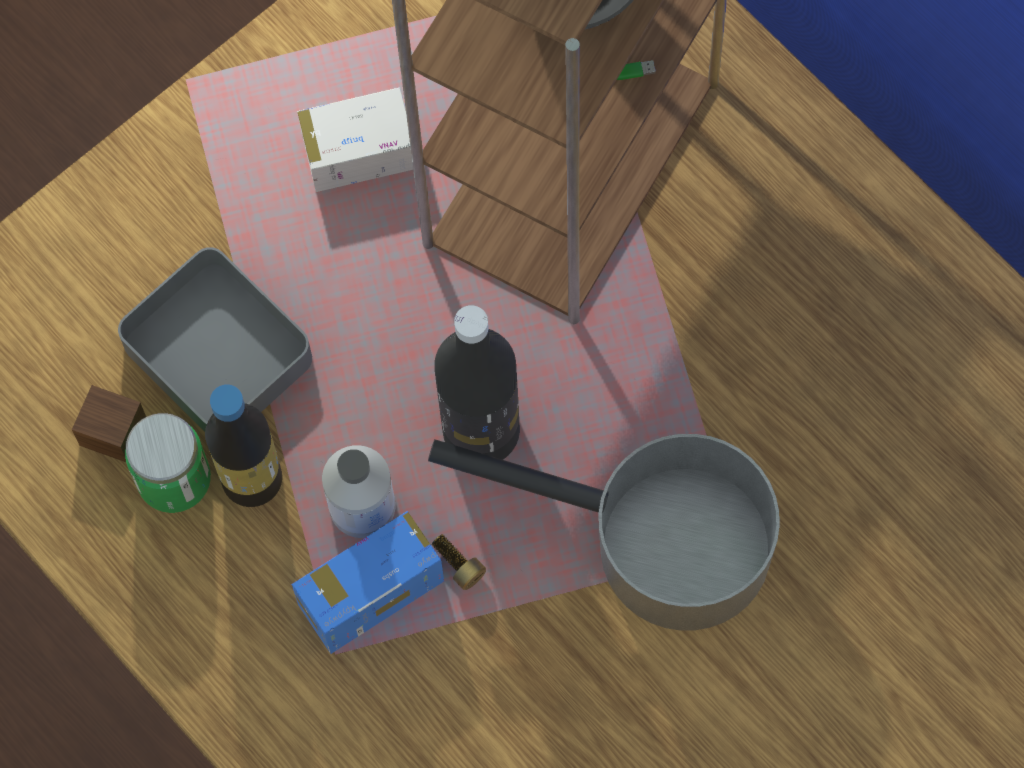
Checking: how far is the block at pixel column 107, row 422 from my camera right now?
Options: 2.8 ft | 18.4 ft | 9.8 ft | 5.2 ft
9.8 ft
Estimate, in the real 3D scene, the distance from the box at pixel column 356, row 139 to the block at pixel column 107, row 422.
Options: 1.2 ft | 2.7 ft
1.2 ft
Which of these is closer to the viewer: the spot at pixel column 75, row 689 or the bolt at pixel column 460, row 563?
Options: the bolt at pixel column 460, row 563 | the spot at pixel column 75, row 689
the bolt at pixel column 460, row 563
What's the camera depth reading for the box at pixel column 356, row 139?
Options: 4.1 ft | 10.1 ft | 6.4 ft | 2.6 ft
10.1 ft
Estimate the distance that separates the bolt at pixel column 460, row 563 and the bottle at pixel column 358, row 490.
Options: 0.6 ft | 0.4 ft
0.4 ft
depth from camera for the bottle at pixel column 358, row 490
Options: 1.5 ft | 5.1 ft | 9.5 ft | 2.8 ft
9.5 ft
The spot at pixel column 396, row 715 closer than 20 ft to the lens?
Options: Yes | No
Yes
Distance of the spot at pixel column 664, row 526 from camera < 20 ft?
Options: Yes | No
Yes
